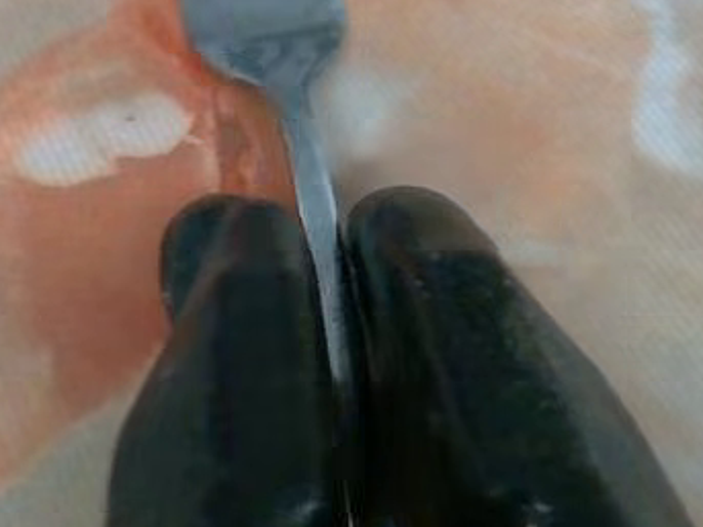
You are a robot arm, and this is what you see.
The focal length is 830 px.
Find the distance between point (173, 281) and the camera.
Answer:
roughly 9.7 centimeters
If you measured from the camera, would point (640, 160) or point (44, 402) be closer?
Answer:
point (44, 402)
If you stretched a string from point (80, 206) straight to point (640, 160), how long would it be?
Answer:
roughly 7.8 centimeters
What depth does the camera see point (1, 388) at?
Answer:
roughly 9.7 centimeters
